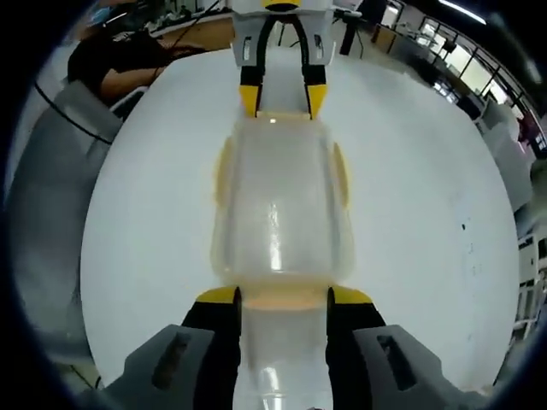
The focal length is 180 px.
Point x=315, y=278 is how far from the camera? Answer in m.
Point x=315, y=278 appears at a camera distance of 0.132 m.
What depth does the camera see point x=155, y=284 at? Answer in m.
The distance between the lens and point x=155, y=284 is 0.136 m.
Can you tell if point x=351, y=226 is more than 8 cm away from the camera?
yes
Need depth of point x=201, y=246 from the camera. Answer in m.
From the viewpoint of this photo, point x=201, y=246 is 0.154 m away.
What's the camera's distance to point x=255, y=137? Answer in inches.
The distance from the camera to point x=255, y=137 is 7.0 in.
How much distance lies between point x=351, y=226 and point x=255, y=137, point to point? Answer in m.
The distance separating point x=351, y=226 and point x=255, y=137 is roughly 0.134 m.
